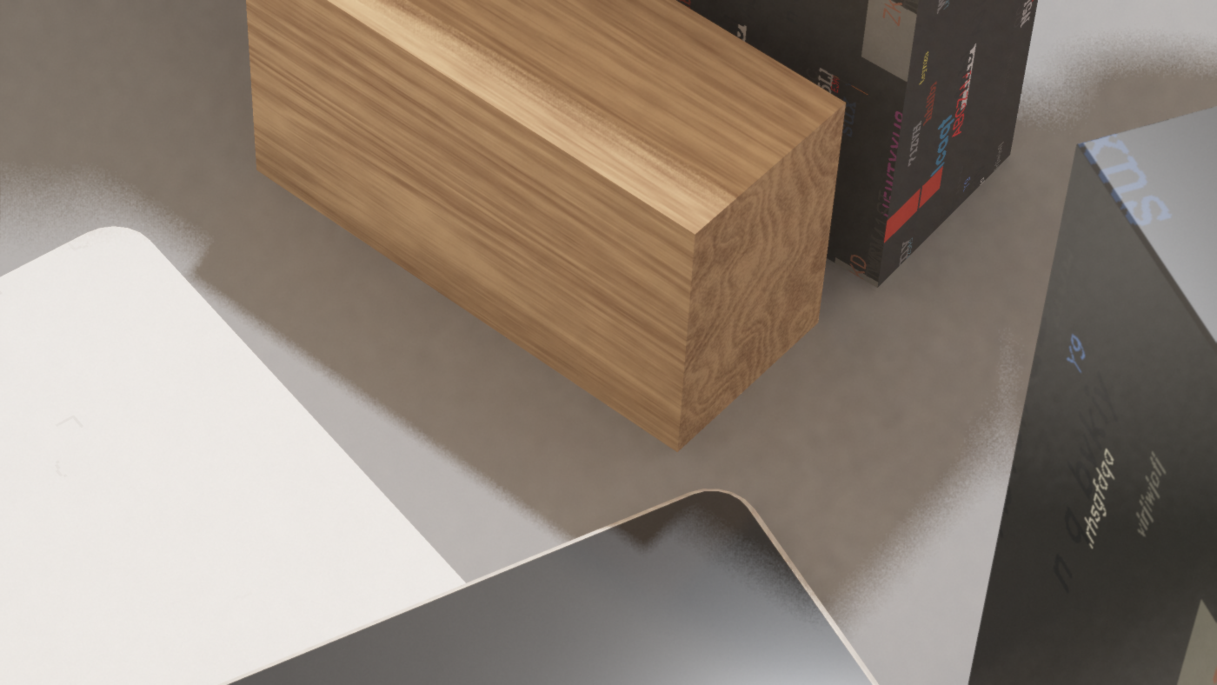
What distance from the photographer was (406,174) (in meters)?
0.792

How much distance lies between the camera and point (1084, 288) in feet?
1.902

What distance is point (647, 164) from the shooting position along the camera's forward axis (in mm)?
740

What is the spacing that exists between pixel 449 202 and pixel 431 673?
11.7 centimetres

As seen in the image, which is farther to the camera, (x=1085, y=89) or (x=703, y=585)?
(x=1085, y=89)

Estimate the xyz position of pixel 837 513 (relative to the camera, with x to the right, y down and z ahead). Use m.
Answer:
(0.052, 0.039, 0.774)

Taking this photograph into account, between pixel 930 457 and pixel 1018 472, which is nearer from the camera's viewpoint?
pixel 1018 472

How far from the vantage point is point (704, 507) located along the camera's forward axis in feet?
2.504

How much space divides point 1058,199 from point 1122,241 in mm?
282

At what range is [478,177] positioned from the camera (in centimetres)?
77.2

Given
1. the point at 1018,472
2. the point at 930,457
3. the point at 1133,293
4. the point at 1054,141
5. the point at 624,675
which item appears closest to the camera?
the point at 1133,293

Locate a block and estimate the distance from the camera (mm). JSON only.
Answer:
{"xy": [567, 179], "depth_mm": 748}

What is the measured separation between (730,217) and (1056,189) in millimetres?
135

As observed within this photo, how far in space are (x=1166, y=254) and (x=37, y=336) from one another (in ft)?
1.101

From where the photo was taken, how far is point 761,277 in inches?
30.27

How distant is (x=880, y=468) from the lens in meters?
0.783

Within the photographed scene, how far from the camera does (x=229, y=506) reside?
30.27 inches

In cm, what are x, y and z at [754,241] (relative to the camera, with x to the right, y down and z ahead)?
(3.2, -2.2, 75.5)
